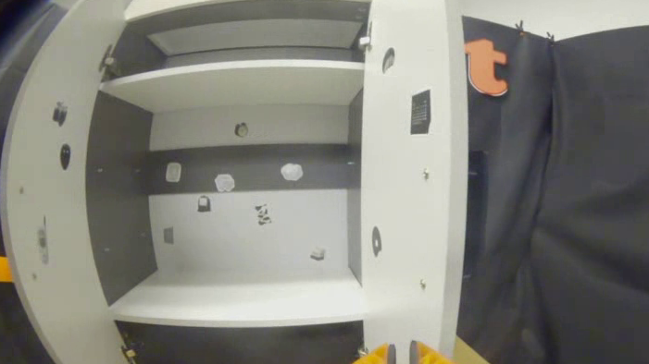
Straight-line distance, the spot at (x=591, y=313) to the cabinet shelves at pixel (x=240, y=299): 110.1 centimeters.
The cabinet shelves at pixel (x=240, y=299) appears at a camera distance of 51.9 centimeters.
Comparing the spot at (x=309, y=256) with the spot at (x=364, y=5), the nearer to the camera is the spot at (x=364, y=5).
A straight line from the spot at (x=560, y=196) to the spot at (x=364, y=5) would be 98.2 centimeters long.
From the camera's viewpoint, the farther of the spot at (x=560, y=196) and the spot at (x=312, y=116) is the spot at (x=560, y=196).
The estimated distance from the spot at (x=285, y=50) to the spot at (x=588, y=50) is 112.0 centimeters.
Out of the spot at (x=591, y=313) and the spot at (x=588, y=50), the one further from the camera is the spot at (x=588, y=50).
